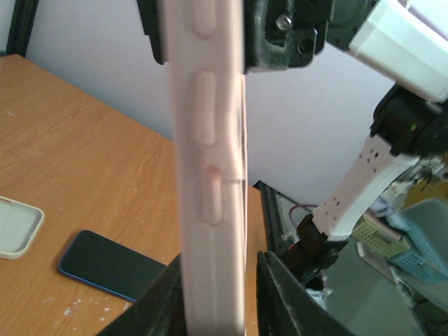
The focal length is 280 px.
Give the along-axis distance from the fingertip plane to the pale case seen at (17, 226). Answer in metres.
I'd say 0.206 metres.
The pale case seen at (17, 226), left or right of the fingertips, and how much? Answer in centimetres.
It's 26.3 centimetres to the left.
